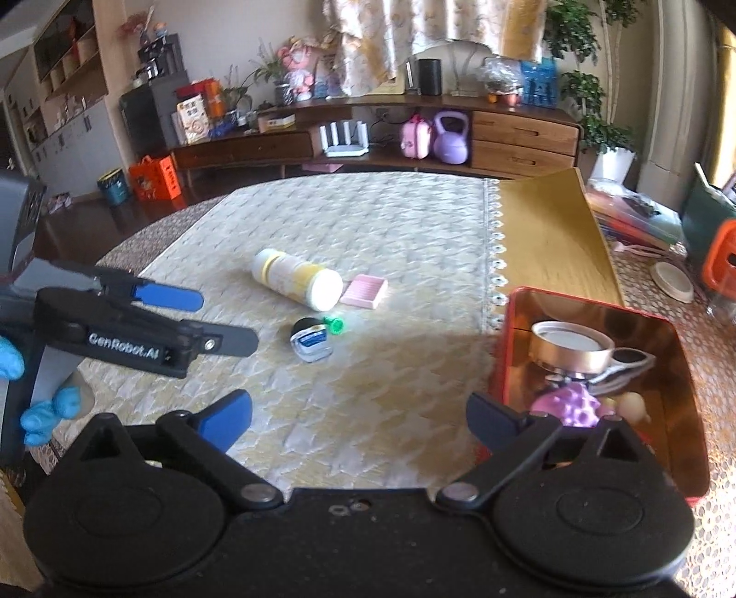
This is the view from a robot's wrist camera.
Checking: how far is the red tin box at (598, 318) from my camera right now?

263 mm

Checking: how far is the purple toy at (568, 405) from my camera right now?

198 mm

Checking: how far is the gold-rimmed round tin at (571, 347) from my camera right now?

249 mm

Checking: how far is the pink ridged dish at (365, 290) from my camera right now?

385 mm

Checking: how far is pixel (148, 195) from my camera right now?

2148 mm

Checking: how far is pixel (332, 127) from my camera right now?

1725 mm

